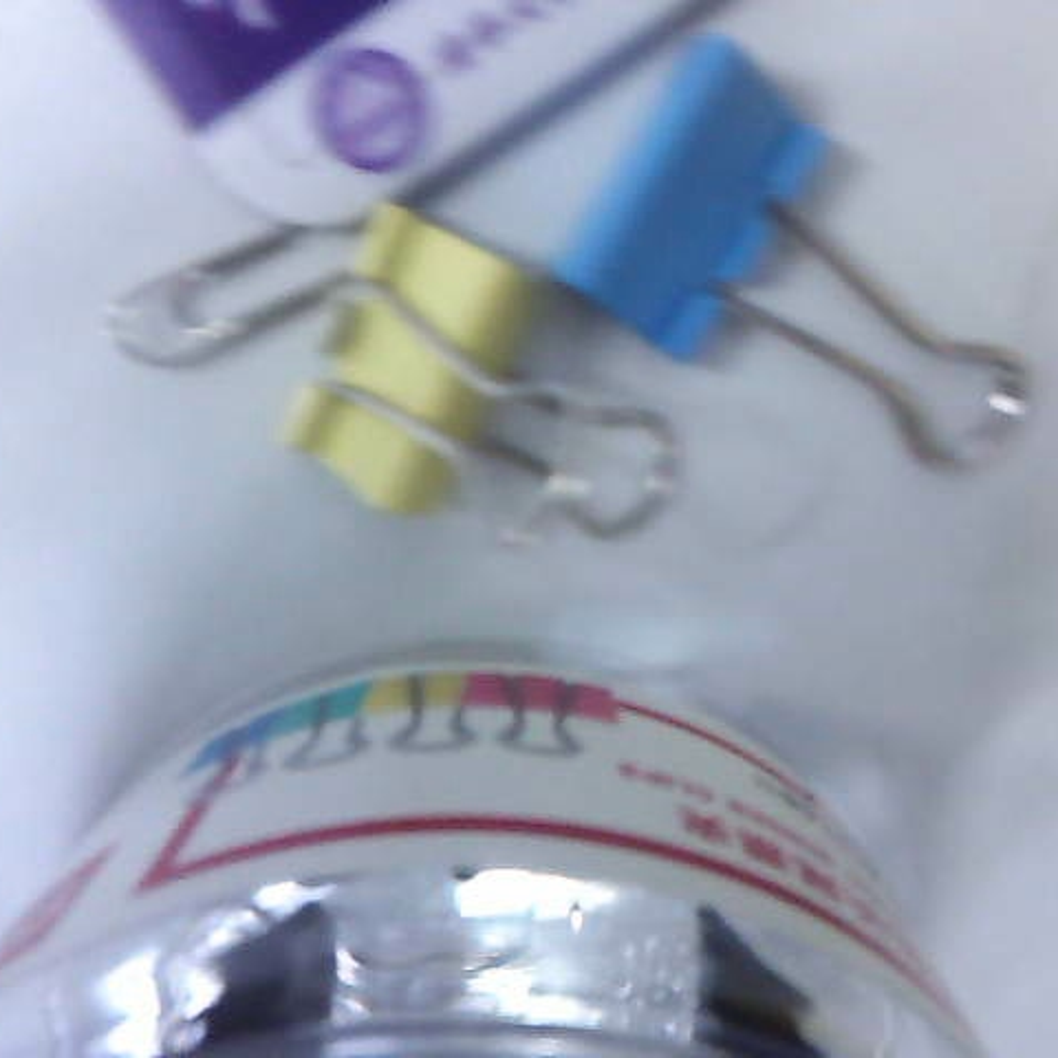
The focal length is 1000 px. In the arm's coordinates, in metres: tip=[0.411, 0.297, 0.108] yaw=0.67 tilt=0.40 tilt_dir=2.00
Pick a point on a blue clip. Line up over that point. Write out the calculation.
Blue clip: at (679, 199)
Spot straight below the gripper: (520, 915)
Gap right in the image ≈ 0.014 m
Gap up in the image ≈ 0.068 m
Image right, in the arm's axes = (cos(yaw), sin(yaw)) = (cos(0.67), sin(0.67)) = (0.784, 0.621)
Image up, in the arm's axes = (-sin(yaw), cos(yaw)) = (-0.621, 0.784)
Move = gap right · image right + gap up · image up = 0.014 · (0.784, 0.621) + 0.068 · (-0.621, 0.784) = (-0.031, 0.062) m
Target = tip + move = (0.411, 0.297) + (-0.031, 0.062) = (0.380, 0.359) m
Length of the move = √((-0.031)² + 0.062²) = 0.069 m
Lined up before the move (within 0.02 m)? 0.069 ≥ 0.02, so no
